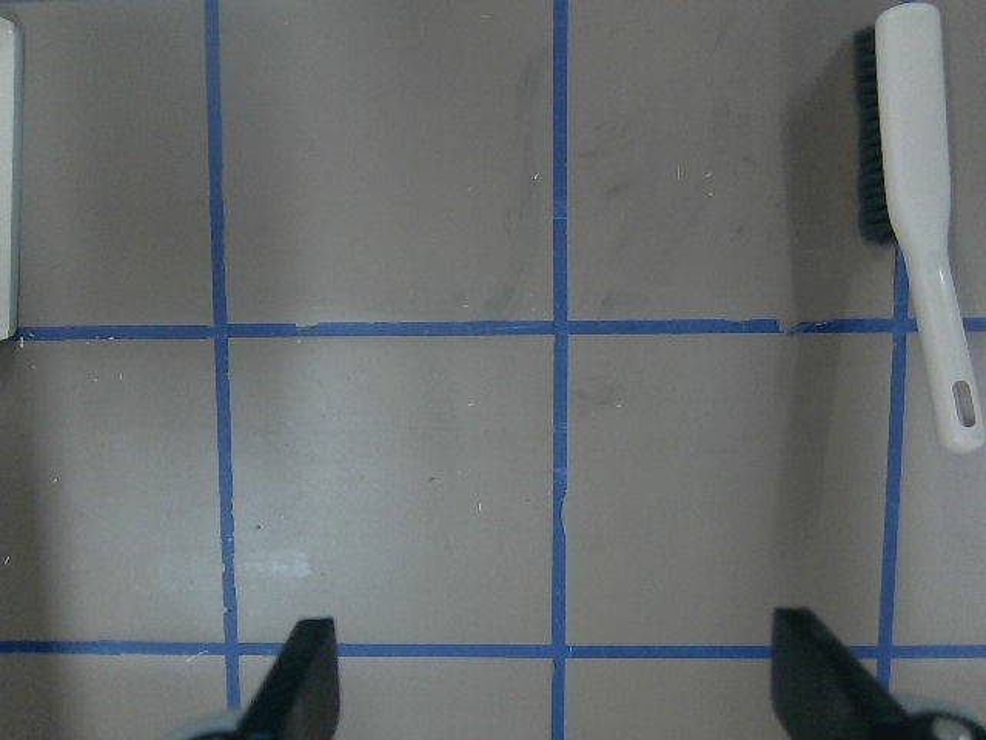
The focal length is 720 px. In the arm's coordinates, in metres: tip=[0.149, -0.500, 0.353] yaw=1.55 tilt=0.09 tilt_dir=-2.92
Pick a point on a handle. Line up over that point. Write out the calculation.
Handle: at (957, 404)
Going straight down, the gripper lands at: (528, 443)
Error right in the picture ≈ 0.252 m
Error up in the picture ≈ 0.028 m
Picture right, in the arm's axes = (cos(yaw), sin(yaw)) = (cos(1.55), sin(1.55)) = (0.021, 1.000)
Picture up, in the arm's axes = (-sin(yaw), cos(yaw)) = (-1.000, 0.021)
Move = error right · picture right + error up · picture up = 0.252 · (0.021, 1.000) + 0.028 · (-1.000, 0.021) = (-0.023, 0.253) m
Target = tip + move = (0.149, -0.500) + (-0.023, 0.253) = (0.126, -0.247) m
Length of the move = √((-0.023)² + 0.253²) = 0.254 m
Lined up before the move (within 0.02 m)? 0.254 ≥ 0.02, so no
